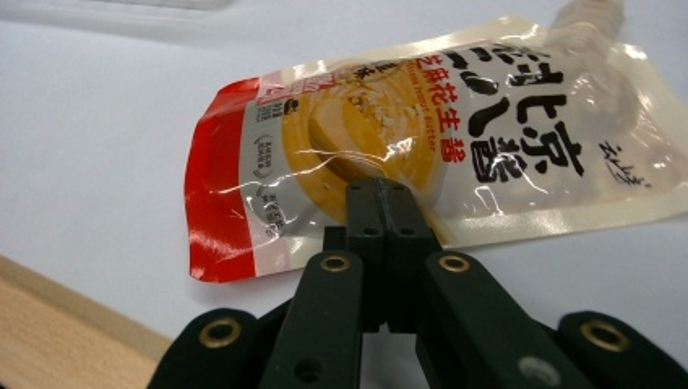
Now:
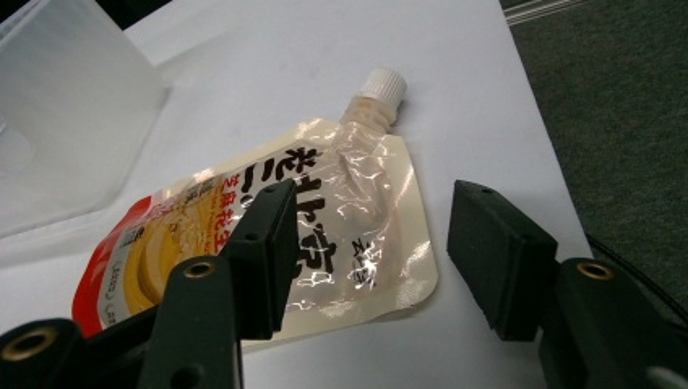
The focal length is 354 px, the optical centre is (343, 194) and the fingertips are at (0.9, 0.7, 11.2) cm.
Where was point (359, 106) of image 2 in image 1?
[590, 7]
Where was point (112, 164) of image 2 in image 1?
out of view
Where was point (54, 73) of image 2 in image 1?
out of view
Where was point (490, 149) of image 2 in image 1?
out of view
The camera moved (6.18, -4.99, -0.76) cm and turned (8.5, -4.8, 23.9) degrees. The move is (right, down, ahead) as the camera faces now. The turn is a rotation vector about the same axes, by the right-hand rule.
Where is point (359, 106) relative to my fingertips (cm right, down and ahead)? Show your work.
Match in image 1: (590, 7)
Lens distortion: small
Without the rotation = (590, 7) rotated by (-8.5, 4.8, -23.9) degrees = (527, -24)
Parallax in x = 527 - 359 = 168 px
Pixels from centre = 527 - 343 = 184 px
Depth = (focal length × move right - pixels from centre × move ahead) / parallax = (354 × 6.18 - 184 × (-0.76)) / 168 = (2187.72 - (-139.84)) / 168 = 2327.56 / 168 = 13.9 cm
Right of the camera = (x - centre x) × depth / focal length = (359 - 343) × 13.9 / 354 = 0.6 cm
Down from the camera = (y - centre y) × depth / focal length = (106 - 194) × 13.9 / 354 = -3.5 cm
From the fingertips = (right, down, depth) - fingertips = (0.6, -3.5, 13.9) - (0.9, 0.7, 11.2) = (-0.3, -4.2, 2.7) cm
Is that point where the fingertips would close? no
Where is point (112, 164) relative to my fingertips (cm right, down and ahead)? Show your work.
Match in image 1: out of view, so can't triangulate
Depth by eye ≈ 23.5 cm
Right of the camera ≈ -15.5 cm
Down from the camera ≈ -2.0 cm
From the fingertips = (right, down, depth) - fingertips = (-15.5, -2.0, 23.5) - (0.9, 0.7, 11.2) = (-16.4, -2.7, 12.3) cm
Is that point where the fingertips would close? no
